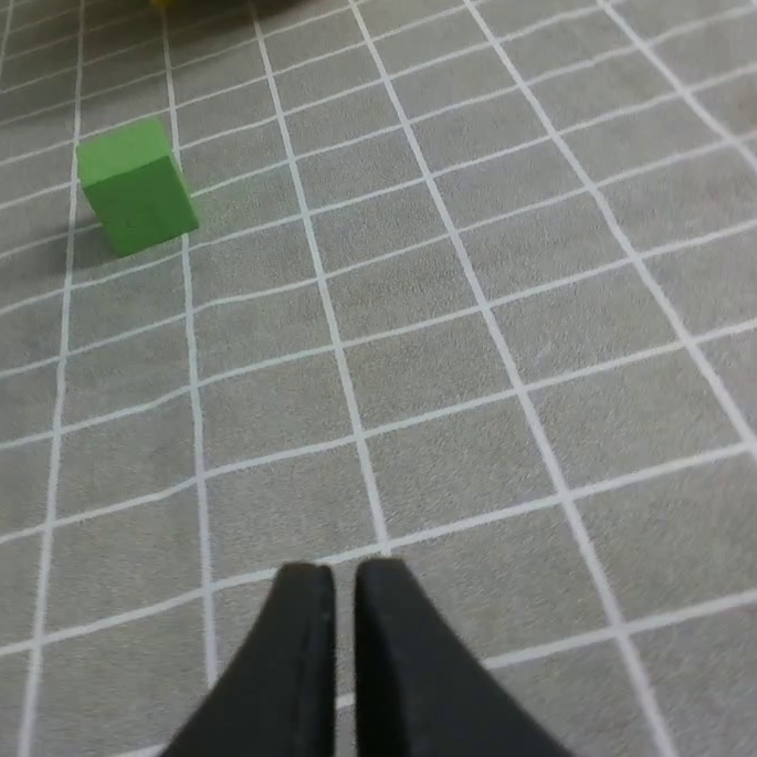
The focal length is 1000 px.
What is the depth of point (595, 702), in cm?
22.6
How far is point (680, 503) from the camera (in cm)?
25.6
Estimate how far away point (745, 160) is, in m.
0.341
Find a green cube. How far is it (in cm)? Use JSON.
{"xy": [132, 184], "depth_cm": 38.7}
